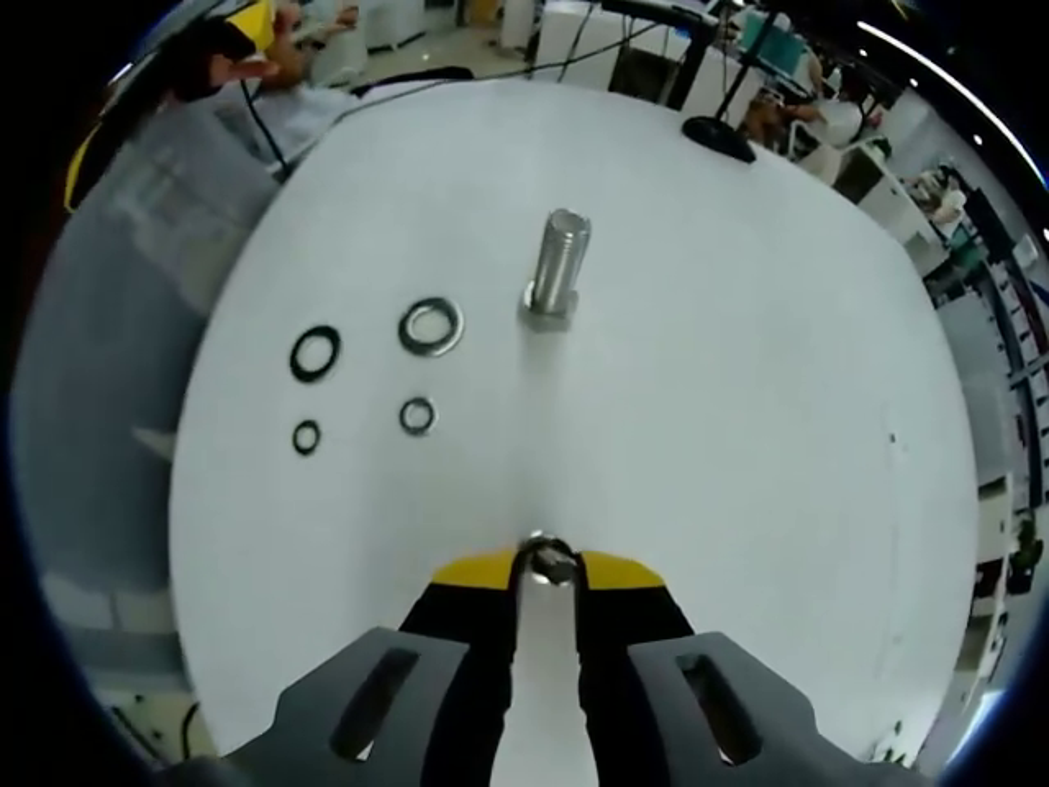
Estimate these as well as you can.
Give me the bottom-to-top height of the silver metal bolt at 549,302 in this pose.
6.5 cm
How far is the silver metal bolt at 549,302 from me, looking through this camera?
16.6 cm
